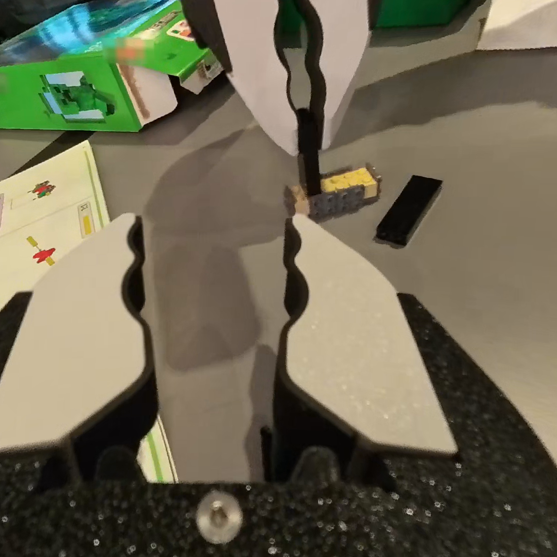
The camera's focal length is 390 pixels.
Question: in the picture how much farther away the point at column 126, row 135 is than the point at column 400, row 503
Answer in centimetres. Just the number.
Answer: 29.7

Question: Between the point at column 335, row 3 and the point at column 4, row 144, which is nearer the lens?
Answer: point at column 335, row 3

Question: Which one is farther, camera-wise: the point at column 473, row 230 or the point at column 75, row 65?
Answer: point at column 75, row 65

Question: Camera distance of the point at column 250, row 288? Answer in centimetres. Just the number.
Answer: 21.2

Question: Report the point-to-point distance between the point at column 335, row 3 and the point at column 4, row 144. Answer in centimetres. Just the number.
Answer: 42.1

Question: Kindly provide the distance between the point at column 400, row 503 and the point at column 75, row 65. Answer in centimetres. Just the number.
Answer: 39.0

